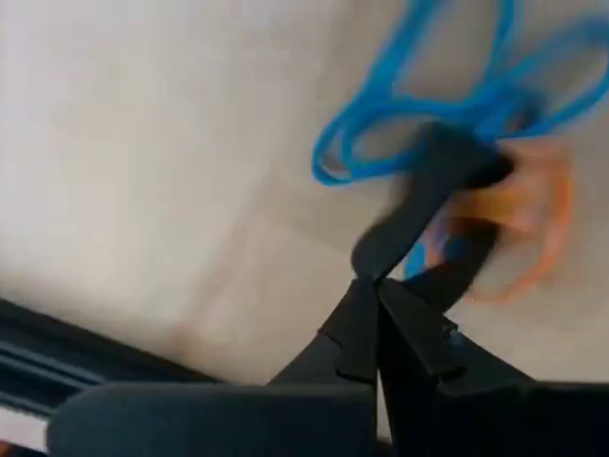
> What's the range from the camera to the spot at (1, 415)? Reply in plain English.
278 millimeters from the camera.
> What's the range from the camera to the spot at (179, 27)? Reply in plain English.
117 millimeters from the camera.
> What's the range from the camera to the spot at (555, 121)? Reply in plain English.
114 millimeters from the camera.
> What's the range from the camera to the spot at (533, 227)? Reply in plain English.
135 millimeters from the camera.
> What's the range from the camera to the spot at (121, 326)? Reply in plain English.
212 millimeters from the camera.
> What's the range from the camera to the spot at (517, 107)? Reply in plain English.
113 millimeters from the camera.
